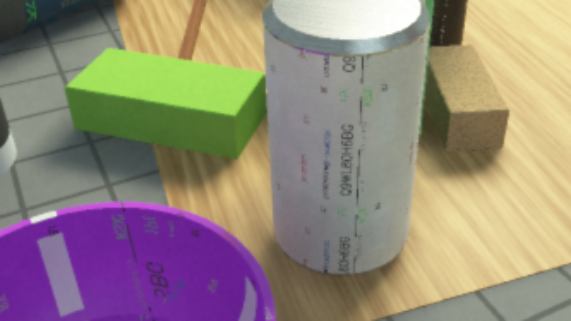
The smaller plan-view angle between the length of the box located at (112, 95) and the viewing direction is 70 degrees.
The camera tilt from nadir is 52 degrees.
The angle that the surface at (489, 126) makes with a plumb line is 0 degrees.
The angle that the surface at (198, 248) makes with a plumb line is 6 degrees.
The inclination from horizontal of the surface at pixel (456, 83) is 0 degrees.
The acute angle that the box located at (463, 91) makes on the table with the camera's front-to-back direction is 2 degrees.
